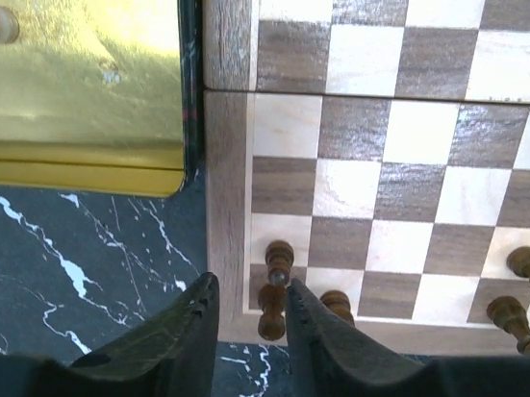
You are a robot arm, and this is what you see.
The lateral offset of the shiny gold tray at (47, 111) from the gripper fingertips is 108 mm to the left.
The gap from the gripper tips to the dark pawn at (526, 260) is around 146 mm.
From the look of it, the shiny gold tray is 218 mm from the camera.
